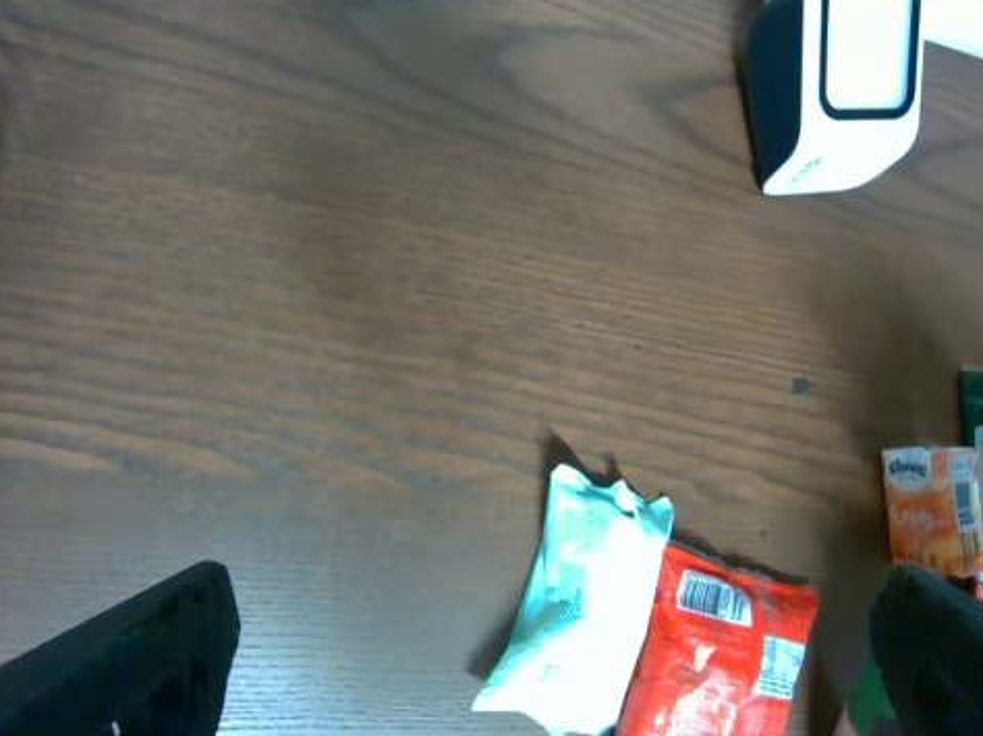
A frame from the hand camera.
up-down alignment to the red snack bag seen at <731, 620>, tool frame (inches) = 8.4 down
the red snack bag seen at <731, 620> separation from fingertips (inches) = 12.0
